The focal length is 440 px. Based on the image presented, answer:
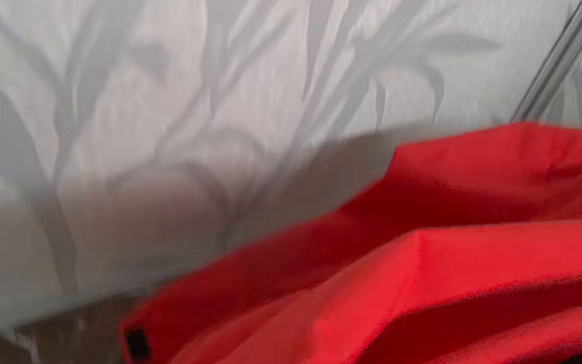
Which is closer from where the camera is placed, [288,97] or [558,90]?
[288,97]

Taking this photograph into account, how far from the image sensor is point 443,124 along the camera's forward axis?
760 mm

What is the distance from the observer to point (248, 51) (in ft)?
1.554

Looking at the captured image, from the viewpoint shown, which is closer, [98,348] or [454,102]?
[98,348]

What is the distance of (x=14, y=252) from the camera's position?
0.473m

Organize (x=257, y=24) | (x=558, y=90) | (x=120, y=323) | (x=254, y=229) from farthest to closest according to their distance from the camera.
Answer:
(x=558, y=90), (x=254, y=229), (x=120, y=323), (x=257, y=24)

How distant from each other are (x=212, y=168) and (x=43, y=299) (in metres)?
0.248

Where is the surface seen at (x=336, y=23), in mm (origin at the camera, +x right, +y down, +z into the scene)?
(52, -168, 513)

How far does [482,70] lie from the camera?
0.719 m

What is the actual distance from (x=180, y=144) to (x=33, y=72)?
0.537 ft

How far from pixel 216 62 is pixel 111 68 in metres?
0.104

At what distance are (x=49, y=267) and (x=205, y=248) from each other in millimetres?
203

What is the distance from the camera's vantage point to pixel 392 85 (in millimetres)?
629

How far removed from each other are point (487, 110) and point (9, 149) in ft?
2.429

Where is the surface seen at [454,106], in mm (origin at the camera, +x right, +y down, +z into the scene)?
(273, -116, 743)

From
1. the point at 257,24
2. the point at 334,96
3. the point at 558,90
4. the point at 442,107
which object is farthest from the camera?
the point at 558,90

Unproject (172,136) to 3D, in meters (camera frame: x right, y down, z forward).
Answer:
(-0.131, -0.047, 0.490)

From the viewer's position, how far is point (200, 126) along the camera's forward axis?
0.501 meters

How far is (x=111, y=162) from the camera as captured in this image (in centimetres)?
47.0

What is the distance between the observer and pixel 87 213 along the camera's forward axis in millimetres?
492

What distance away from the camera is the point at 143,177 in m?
0.504

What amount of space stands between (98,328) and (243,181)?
0.241 metres
